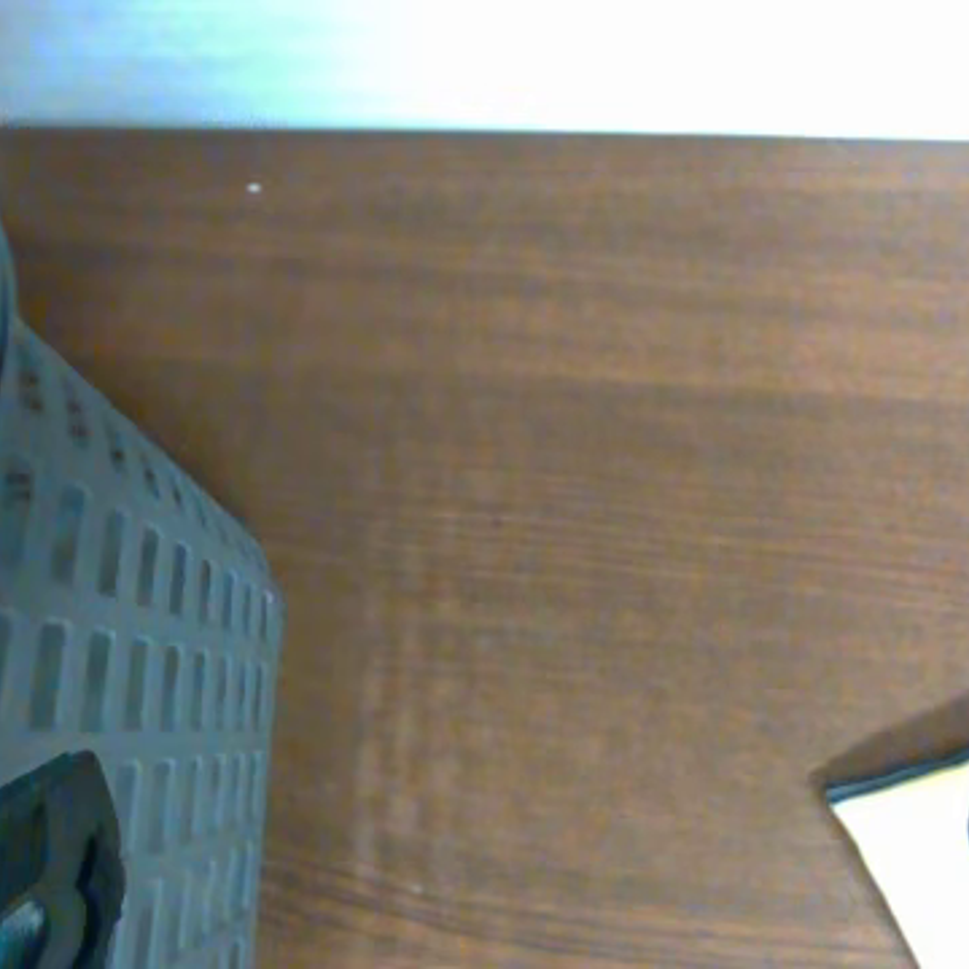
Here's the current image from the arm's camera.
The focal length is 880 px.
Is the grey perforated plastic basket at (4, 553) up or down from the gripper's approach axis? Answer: Down.
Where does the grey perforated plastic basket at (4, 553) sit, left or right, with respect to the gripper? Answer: Left.
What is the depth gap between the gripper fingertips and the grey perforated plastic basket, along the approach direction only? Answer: 104 mm.
